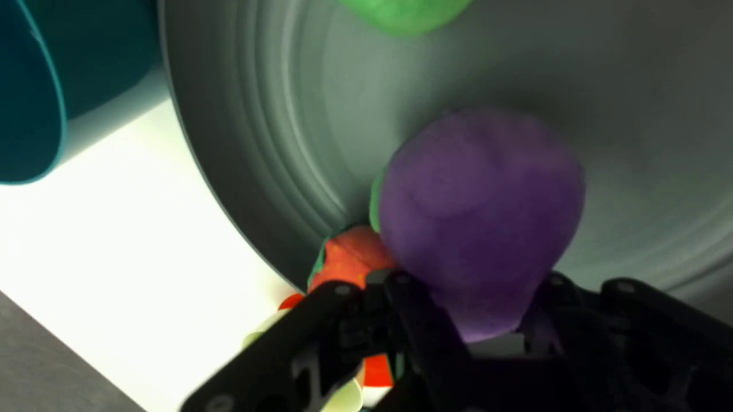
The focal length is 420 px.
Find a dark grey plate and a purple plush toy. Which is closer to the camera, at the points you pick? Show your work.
Dark grey plate: pixel (355, 114), depth ≈ 18.3 cm
Purple plush toy: pixel (481, 189), depth ≈ 11.7 cm
Comparison: 11.7 < 18.3
Closer: purple plush toy
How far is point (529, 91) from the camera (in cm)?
15.9
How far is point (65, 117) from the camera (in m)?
0.127
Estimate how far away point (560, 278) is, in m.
0.132
